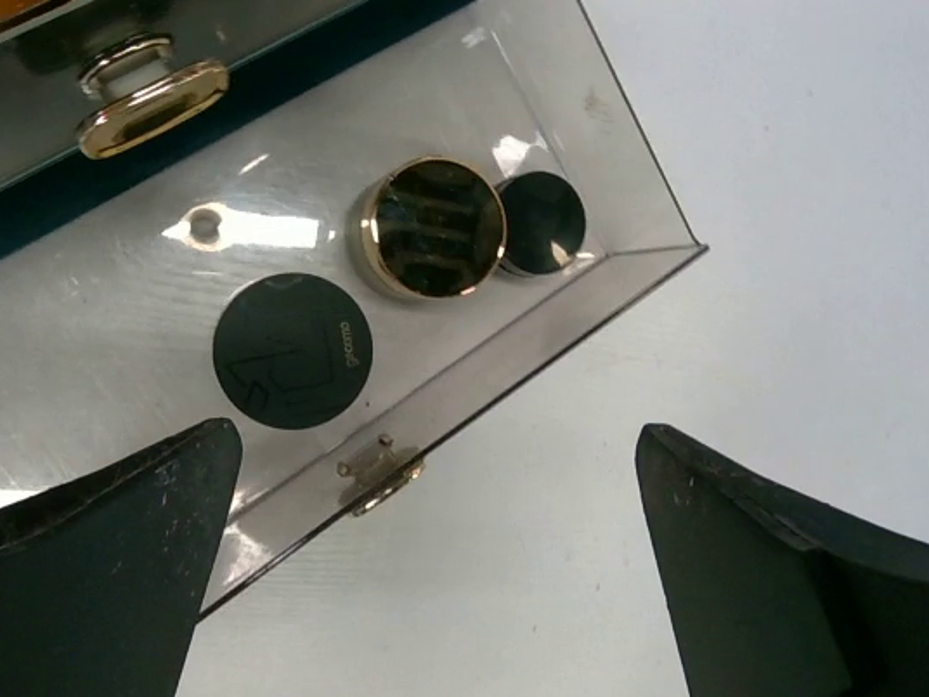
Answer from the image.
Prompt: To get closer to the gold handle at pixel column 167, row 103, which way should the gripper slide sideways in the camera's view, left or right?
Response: left

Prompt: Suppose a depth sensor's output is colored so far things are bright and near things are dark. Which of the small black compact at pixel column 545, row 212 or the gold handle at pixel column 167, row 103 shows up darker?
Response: the gold handle

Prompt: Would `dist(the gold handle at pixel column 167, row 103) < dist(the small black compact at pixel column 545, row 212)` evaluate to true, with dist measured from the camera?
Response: yes

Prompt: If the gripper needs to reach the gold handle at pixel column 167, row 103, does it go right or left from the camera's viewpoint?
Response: left

